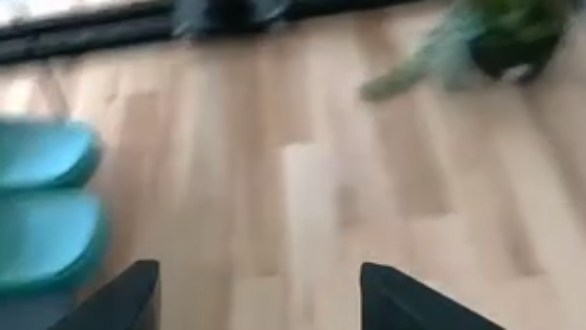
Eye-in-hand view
The camera depth at pixel [16, 139] is fifty-four centimetres.
The camera depth at pixel [390, 87] is sixty-five centimetres.
The camera depth at pixel [41, 201] is forty-eight centimetres.
The camera depth at pixel [334, 319] is forty-seven centimetres.
The camera depth at pixel [365, 87] is sixty-five centimetres.
The camera depth at pixel [95, 282] is fifty-one centimetres.
